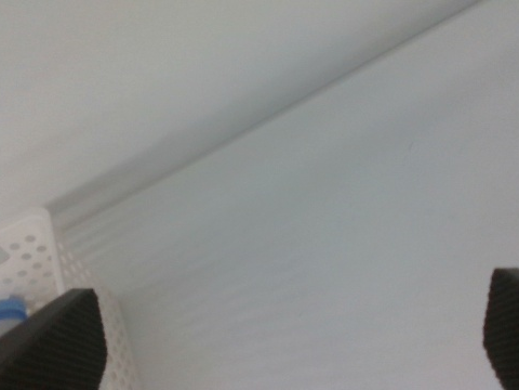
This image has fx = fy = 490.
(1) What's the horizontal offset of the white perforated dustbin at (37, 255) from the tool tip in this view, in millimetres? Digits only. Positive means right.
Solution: -225
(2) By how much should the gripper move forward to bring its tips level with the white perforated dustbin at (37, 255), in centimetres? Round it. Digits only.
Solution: 31
